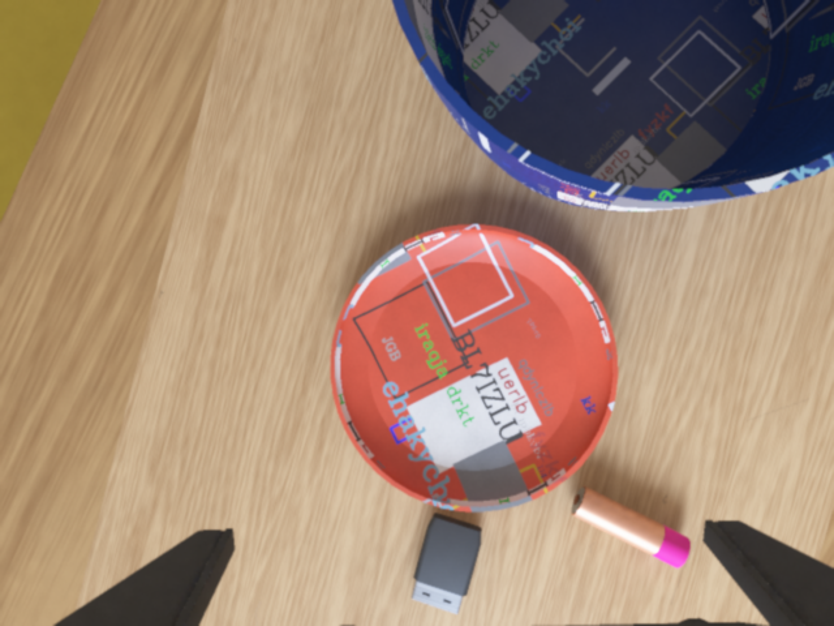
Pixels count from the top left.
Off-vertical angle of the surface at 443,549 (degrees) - 90°
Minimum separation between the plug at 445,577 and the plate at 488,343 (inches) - 0.3 inches
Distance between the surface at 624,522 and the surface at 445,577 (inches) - 3.4 inches
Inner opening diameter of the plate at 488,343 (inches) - 5.0 inches
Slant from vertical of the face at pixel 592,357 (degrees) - 61°
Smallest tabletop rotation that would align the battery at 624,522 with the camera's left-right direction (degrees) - 25°
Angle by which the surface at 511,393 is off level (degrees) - 0°
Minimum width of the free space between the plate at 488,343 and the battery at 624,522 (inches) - 0.4 inches
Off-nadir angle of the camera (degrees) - 7°
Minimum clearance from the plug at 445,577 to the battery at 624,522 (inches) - 1.7 inches
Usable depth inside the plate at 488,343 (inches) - 0.4 inches
